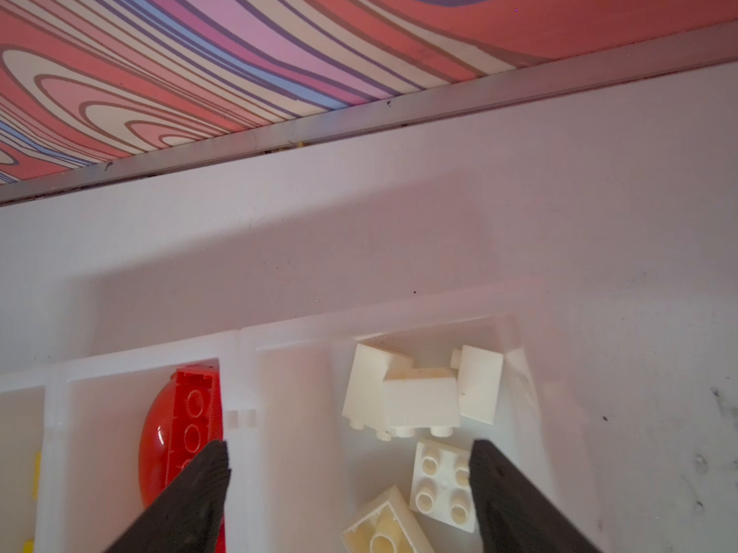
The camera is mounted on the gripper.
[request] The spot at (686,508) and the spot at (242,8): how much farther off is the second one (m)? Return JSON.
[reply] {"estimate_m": 0.027}
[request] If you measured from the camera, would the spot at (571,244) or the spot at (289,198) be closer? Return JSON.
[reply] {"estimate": "spot at (571,244)"}
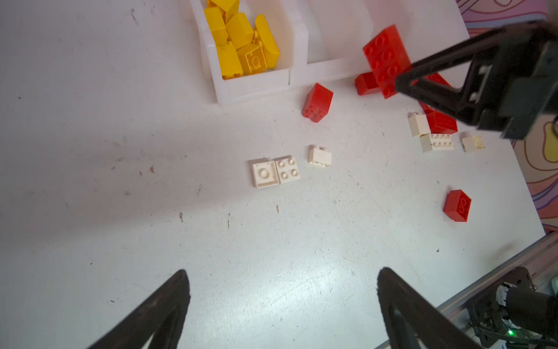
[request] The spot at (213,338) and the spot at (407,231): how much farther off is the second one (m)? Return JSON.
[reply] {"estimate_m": 0.118}
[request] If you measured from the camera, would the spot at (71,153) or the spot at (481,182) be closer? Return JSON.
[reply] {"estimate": "spot at (71,153)"}
